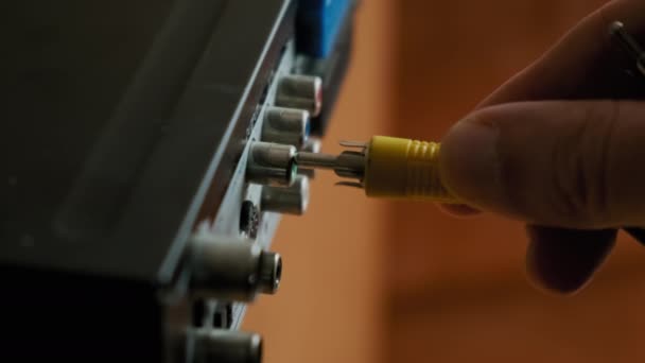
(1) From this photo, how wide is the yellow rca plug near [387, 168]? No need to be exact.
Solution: 10 millimeters
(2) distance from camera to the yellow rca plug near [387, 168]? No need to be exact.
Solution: 212 millimeters
